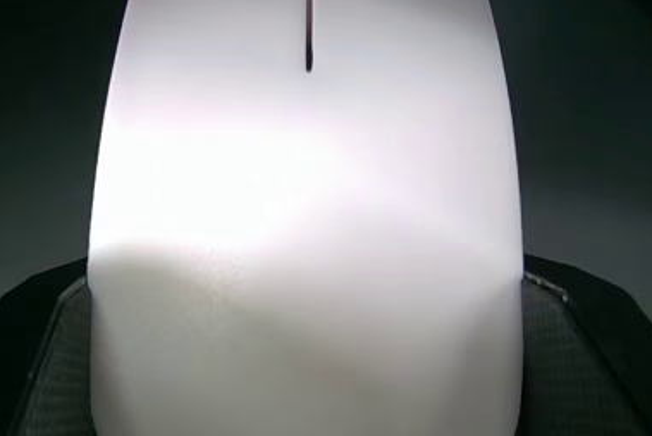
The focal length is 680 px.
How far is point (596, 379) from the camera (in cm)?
6.4
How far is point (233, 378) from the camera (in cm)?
7.5
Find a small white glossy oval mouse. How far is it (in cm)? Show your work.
Pixel: (301, 197)
Opposite edges: (92, 211), (520, 211)
Size in pixels = 520 - 92 = 428 px
Actual size ≈ 5.1 cm
Distance from the camera = focal length · actual size / size in pixels = 680 · 5.1 / 428 = 8.1 cm
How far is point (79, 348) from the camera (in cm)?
7.5
